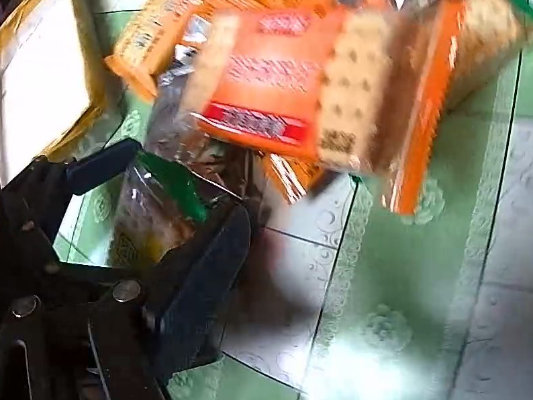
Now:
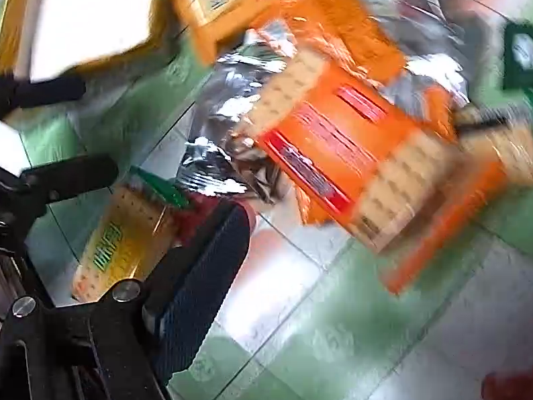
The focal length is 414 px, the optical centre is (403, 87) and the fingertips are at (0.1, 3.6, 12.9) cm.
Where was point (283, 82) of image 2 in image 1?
[207, 56]
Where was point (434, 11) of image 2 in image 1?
out of view
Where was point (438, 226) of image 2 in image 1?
[419, 104]
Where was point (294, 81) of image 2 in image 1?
[216, 49]
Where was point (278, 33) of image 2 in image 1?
[197, 30]
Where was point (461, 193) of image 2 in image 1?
[432, 57]
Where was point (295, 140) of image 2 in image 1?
[233, 99]
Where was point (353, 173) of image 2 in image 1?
[299, 93]
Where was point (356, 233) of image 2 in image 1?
[331, 157]
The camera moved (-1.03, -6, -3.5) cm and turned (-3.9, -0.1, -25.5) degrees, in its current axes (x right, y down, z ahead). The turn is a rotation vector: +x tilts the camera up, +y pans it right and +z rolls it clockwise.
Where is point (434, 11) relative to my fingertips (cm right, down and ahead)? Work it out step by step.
Same point in image 1: out of view, so can't triangulate
Estimated depth ≈ 25.3 cm
Right of the camera ≈ 1.9 cm
Down from the camera ≈ -4.8 cm
From the fingertips = (right, down, depth) - fingertips = (1.9, -4.8, 25.3) - (0.1, 3.6, 12.9) = (1.8, -8.4, 12.4) cm
Would the fingertips close on that exact spot? no
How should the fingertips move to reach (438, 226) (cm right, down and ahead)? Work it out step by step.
Same point in image 1: (419, 104)
Lens distortion: small
Corrected for the turn = (419, 104) rotated by (3.9, 0.1, 25.5) degrees = (417, 82)
Shift in y = 82 - 226 = -144 px
Pixels from centre = 82 - 87 = -5 px
Depth = (focal length × move down - pixels from centre × move ahead) / shift = (414 × (-6) - (-5) × (-3.5)) / (-144) = (-2484 - 17.5) / (-144) = -2501.5 / (-144) = 17.4 cm
Right of the camera ≈ 1.5 cm
Down from the camera ≈ 6.1 cm
From the fingertips = (right, down, depth) - fingertips = (1.5, 6.1, 17.4) - (0.1, 3.6, 12.9) = (1.4, 2.5, 4.5) cm
Would the fingertips close on that exact spot? no
